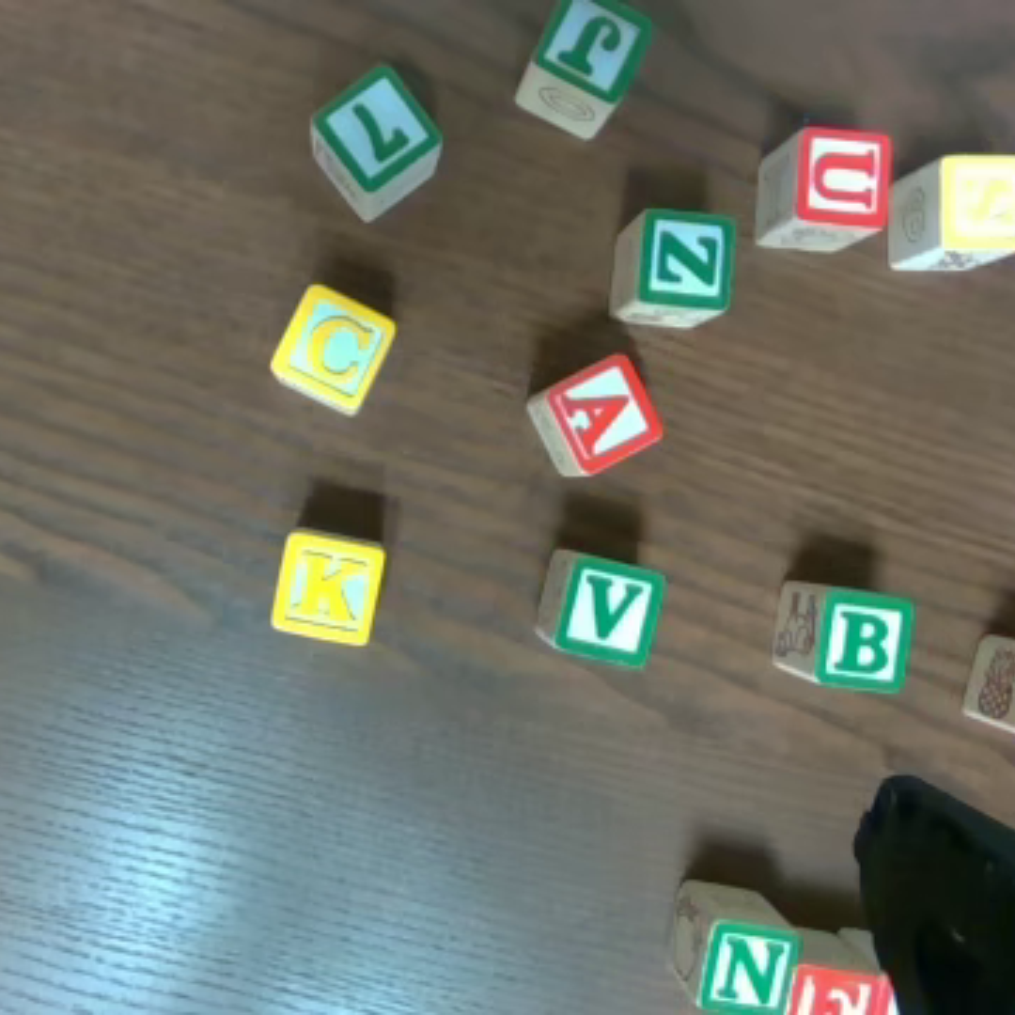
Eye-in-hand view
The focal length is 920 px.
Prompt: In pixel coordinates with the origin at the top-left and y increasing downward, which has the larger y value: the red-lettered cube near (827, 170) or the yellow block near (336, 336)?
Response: The yellow block

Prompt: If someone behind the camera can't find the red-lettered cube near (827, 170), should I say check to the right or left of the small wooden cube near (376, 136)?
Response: Right

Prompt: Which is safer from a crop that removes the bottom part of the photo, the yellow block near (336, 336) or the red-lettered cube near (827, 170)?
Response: The red-lettered cube

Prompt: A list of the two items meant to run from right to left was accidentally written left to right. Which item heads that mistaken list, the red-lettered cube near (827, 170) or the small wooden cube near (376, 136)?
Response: The small wooden cube

